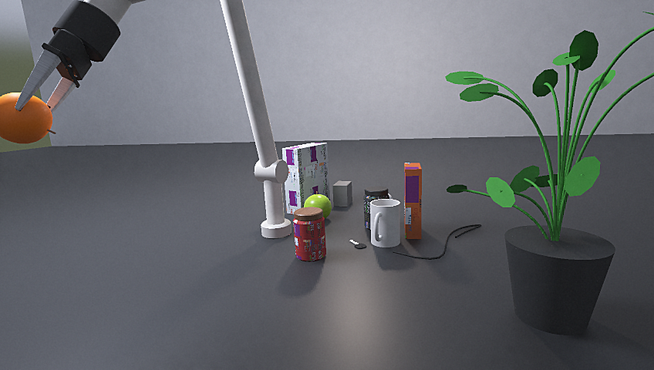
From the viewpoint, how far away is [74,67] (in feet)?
1.631

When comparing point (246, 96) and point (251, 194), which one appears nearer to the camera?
point (246, 96)

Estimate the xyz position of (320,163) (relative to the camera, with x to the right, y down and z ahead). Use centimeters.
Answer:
(-2.2, -7.1, 121.3)

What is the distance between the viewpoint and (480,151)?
2.338 meters

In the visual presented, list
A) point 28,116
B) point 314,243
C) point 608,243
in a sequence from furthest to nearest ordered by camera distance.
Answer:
point 314,243, point 608,243, point 28,116

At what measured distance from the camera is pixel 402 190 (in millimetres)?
1421

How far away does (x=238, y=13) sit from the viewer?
78.5 cm

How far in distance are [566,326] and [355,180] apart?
45.76 inches

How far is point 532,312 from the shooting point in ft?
1.750

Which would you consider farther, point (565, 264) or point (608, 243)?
point (608, 243)

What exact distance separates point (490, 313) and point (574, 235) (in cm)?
17.5

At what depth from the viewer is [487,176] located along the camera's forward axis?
5.182 feet

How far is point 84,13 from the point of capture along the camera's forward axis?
0.490 meters

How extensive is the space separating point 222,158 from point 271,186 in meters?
1.803

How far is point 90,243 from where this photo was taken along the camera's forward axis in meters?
0.997

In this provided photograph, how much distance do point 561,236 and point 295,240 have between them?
1.635 ft

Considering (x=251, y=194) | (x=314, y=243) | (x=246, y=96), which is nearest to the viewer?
(x=314, y=243)

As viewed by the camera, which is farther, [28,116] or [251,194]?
[251,194]

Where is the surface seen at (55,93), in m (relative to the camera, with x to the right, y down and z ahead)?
(-0.390, -0.131, 0.524)

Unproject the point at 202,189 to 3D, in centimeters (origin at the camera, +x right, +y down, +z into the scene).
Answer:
(-55.3, 1.9, 161.8)

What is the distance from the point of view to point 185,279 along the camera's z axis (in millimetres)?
752

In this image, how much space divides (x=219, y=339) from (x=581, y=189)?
542mm

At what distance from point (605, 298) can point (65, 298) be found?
3.181ft
